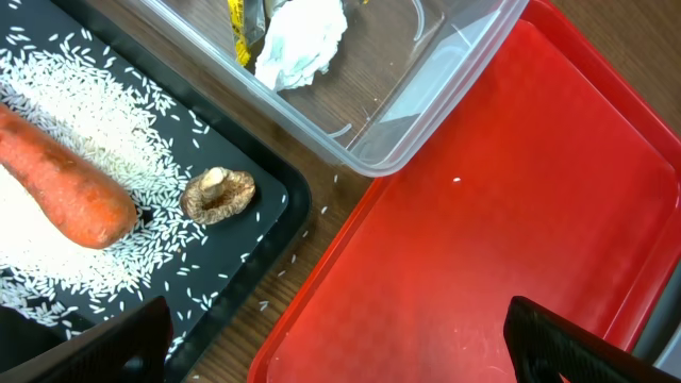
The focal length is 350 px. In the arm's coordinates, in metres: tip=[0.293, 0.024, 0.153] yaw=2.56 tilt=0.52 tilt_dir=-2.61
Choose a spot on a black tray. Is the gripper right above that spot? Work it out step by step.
Black tray: at (242, 150)
Where the gripper would land: (285, 240)
Gap right in the image ≈ -0.030 m
Gap up in the image ≈ 0.063 m
Image right, in the arm's axes = (cos(yaw), sin(yaw)) = (cos(2.56), sin(2.56)) = (-0.836, 0.549)
Image up, in the arm's axes = (-sin(yaw), cos(yaw)) = (-0.549, -0.836)
Move = gap right × image right + gap up × image up = -0.030 × (-0.836, 0.549) + 0.063 × (-0.549, -0.836) = (-0.010, -0.069) m
New position = tip + move = (0.293, 0.024) + (-0.010, -0.069) = (0.283, -0.045) m
Length of the move = √((-0.010)² + (-0.069)²) = 0.070 m
Lined up (within 0.02 m)? 0.070 ≥ 0.02, so no
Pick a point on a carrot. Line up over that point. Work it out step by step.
Carrot: at (86, 203)
Where the gripper would land: (285, 240)
Gap right in the image ≈ -0.112 m
Gap up in the image ≈ 0.026 m
Image right, in the arm's axes = (cos(yaw), sin(yaw)) = (cos(2.56), sin(2.56)) = (-0.836, 0.549)
Image up, in the arm's axes = (-sin(yaw), cos(yaw)) = (-0.549, -0.836)
Move = gap right × image right + gap up × image up = -0.112 × (-0.836, 0.549) + 0.026 × (-0.549, -0.836) = (0.079, -0.083) m
New position = tip + move = (0.293, 0.024) + (0.079, -0.083) = (0.372, -0.059) m
Length of the move = √(0.079² + (-0.083)²) = 0.115 m
Already lined up (within 0.02 m)? 0.115 ≥ 0.02, so no
